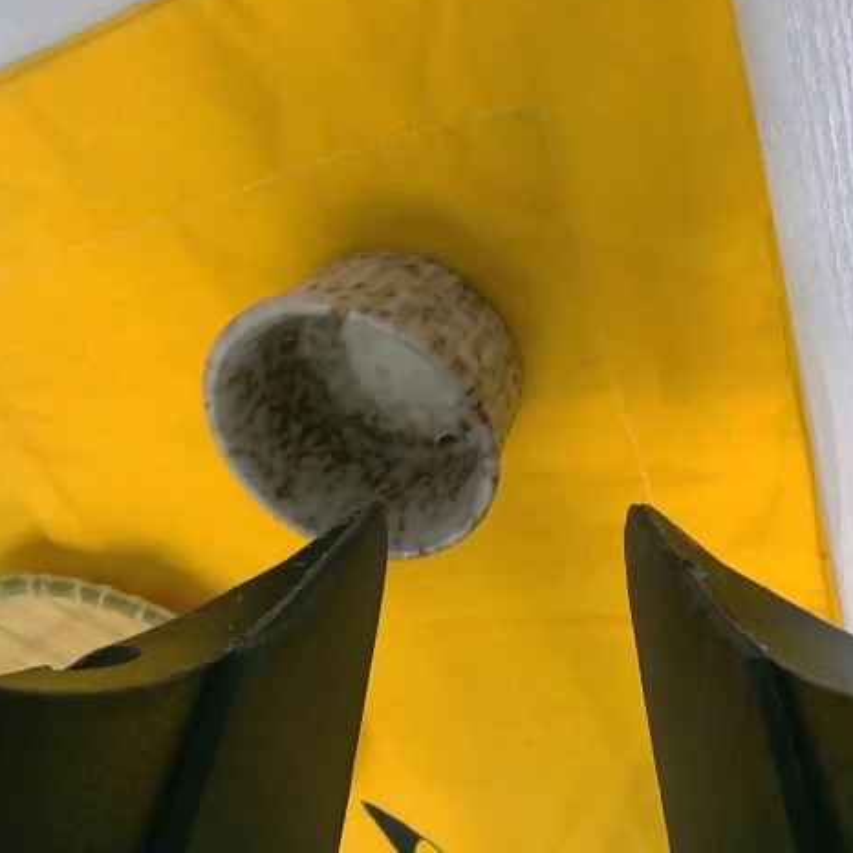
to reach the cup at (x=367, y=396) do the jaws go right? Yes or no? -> no
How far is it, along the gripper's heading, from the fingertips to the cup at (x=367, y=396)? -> Around 2.0 in forward.
